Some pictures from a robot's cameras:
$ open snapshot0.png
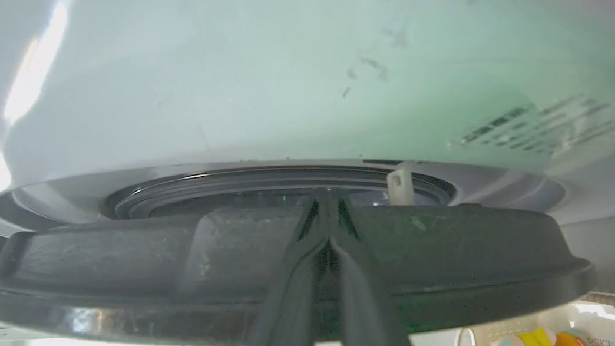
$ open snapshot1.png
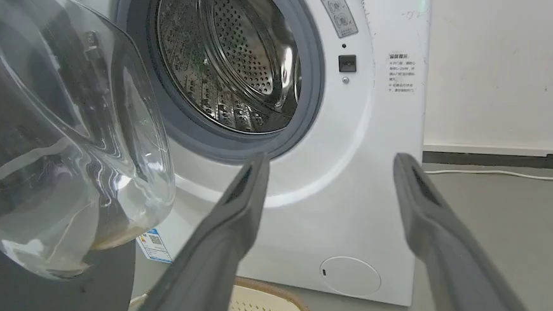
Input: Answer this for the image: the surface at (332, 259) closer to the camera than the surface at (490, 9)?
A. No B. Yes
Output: B.
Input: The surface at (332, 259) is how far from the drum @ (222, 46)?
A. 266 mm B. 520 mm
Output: B.
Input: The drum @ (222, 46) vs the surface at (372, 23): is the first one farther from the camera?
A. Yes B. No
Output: A.
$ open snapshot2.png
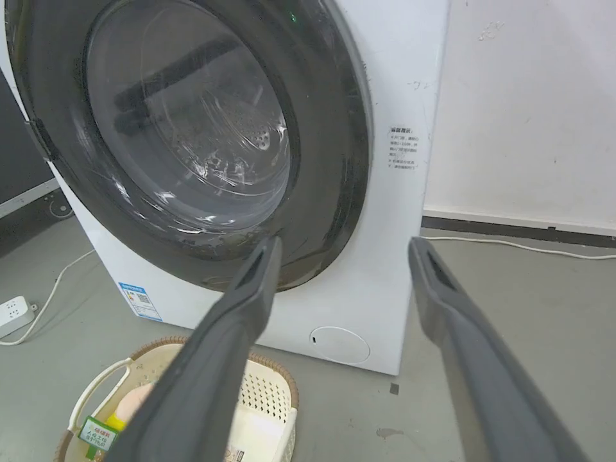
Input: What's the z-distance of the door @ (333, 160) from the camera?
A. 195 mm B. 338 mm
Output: B.
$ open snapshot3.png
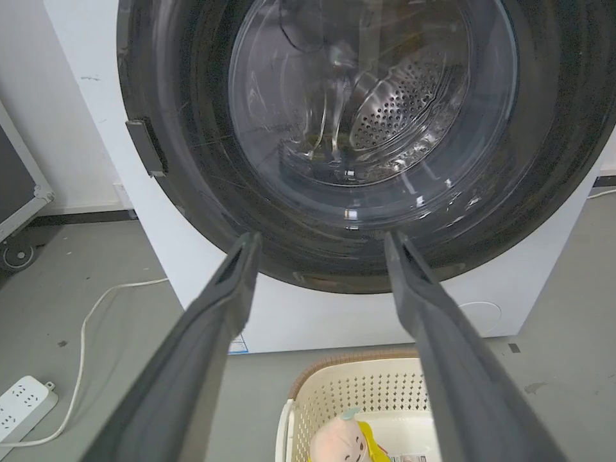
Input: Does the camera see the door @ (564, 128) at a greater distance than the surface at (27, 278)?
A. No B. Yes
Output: A.
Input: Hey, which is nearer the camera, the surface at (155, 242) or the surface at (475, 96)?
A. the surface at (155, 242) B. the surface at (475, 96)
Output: B.
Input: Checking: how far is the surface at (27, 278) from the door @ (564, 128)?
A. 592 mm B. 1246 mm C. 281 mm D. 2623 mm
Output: B.
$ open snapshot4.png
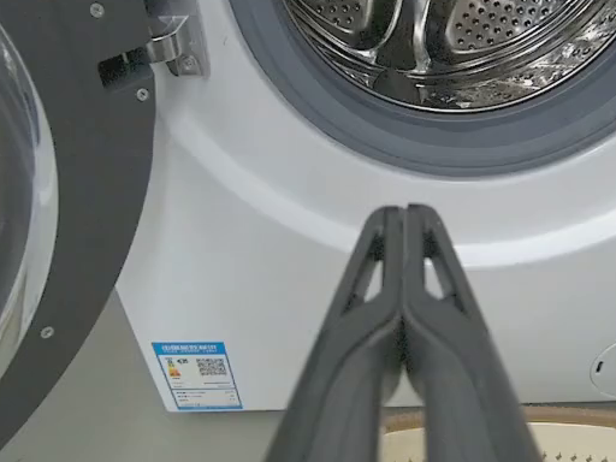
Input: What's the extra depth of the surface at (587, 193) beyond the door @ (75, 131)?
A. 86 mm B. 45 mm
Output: A.
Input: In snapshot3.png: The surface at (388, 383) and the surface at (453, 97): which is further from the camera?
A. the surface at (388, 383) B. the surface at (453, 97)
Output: A.
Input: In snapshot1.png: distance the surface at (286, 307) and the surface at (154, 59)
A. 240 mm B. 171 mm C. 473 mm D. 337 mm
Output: C.
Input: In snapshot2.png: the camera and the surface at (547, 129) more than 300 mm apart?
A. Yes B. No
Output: A.
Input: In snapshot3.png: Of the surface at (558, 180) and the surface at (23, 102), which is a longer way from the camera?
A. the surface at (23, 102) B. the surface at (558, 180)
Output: A.
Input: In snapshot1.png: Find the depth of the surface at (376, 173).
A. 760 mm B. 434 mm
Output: B.
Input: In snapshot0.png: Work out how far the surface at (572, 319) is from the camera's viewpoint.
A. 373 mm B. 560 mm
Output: A.
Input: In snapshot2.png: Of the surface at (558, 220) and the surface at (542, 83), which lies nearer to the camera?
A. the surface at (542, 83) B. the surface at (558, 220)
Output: A.
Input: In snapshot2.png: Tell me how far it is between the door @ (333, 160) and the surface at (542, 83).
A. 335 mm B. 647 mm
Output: B.
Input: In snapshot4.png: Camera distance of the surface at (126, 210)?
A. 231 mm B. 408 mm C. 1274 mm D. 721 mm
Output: B.
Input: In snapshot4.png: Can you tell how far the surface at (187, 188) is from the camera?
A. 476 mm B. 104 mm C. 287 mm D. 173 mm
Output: A.
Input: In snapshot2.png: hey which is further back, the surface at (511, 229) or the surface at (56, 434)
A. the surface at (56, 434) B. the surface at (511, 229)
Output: B.
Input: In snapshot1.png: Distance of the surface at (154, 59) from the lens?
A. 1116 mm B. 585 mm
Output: B.
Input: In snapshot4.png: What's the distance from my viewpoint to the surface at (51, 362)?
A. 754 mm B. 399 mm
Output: B.
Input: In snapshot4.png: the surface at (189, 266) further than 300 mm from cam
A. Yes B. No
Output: A.
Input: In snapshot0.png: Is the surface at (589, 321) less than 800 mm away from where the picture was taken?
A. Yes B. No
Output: A.
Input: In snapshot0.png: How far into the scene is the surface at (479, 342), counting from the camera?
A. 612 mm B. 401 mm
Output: B.
